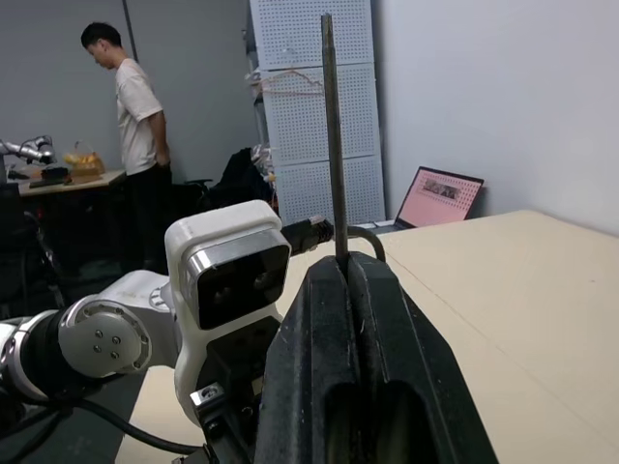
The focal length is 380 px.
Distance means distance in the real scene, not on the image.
(1) What distance is there between the spot at pixel 368,449 and the spot at pixel 514,390? Roughly is fine.
Solution: ~349 mm.
(2) Tell me: the spot at pixel 271,221 or the spot at pixel 514,390, which is nearer the camera?
Solution: The spot at pixel 271,221.
(3) The spot at pixel 197,403 and the spot at pixel 380,130: which of them is farther from the lens?
Solution: The spot at pixel 380,130.
(4) The spot at pixel 218,443 — depth? Roughly is fine.
Solution: ~153 mm.
(5) Tell me the distance from the viewpoint to the spot at pixel 496,358. Roughly is fine.
Solution: ~385 mm.
